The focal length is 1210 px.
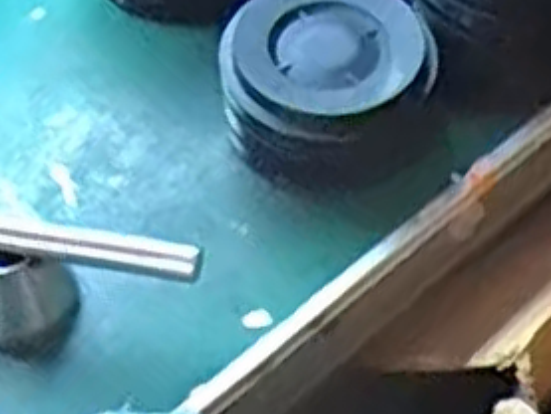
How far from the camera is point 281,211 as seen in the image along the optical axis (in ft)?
2.309

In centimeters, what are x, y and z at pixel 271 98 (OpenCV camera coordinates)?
(-0.2, -6.1, 68.6)

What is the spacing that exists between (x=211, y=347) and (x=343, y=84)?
166mm

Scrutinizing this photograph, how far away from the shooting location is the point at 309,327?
659mm

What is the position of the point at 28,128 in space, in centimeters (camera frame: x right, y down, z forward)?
(-14.8, -4.7, 73.9)

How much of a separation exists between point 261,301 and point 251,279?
0.016 m

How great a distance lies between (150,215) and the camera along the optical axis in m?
0.702

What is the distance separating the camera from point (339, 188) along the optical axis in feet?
2.310

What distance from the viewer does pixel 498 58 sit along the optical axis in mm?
707

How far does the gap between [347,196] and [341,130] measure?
1.55 inches

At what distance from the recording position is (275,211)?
70.5 centimetres

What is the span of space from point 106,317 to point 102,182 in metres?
0.094

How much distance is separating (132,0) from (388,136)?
0.741 ft

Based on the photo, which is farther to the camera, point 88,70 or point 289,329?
point 88,70

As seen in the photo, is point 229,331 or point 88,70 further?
point 88,70

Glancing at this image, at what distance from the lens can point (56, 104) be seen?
2.464 ft

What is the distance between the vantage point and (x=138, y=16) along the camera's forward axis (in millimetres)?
821

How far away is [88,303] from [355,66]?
200mm

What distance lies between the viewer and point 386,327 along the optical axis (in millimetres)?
833

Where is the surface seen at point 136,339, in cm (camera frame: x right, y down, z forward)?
(-7.5, 7.1, 65.8)

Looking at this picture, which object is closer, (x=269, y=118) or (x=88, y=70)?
(x=269, y=118)
